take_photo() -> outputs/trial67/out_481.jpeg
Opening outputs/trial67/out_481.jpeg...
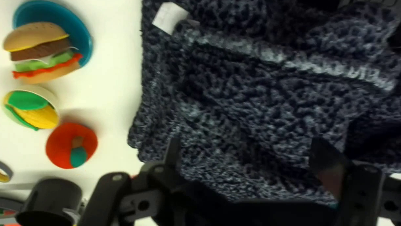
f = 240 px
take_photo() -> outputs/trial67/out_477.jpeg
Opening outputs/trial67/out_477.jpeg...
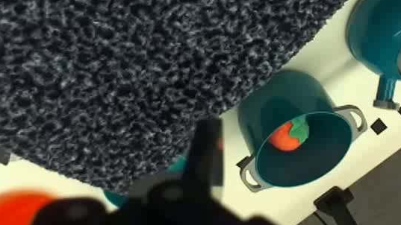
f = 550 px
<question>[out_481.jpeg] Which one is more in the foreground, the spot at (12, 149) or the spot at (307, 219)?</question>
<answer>The spot at (307, 219)</answer>
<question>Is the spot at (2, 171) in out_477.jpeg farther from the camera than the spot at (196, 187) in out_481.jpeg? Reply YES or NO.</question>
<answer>YES</answer>
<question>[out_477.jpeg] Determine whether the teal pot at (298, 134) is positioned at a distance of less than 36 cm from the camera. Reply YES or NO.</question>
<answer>NO</answer>
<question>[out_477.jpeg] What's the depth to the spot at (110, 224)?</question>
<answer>Approximately 11.7 cm</answer>
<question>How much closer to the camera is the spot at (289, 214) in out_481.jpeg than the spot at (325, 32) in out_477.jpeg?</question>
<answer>50.2 cm</answer>
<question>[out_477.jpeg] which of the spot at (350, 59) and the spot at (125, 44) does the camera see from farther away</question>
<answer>The spot at (350, 59)</answer>
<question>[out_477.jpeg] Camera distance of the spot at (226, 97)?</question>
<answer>Approximately 52.2 cm</answer>
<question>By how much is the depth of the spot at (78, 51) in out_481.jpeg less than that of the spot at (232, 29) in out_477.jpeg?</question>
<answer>15.8 cm</answer>
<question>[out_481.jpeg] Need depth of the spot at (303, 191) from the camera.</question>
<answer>Approximately 33.9 cm</answer>
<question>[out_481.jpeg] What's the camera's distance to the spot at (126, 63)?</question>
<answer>Approximately 35.0 cm</answer>
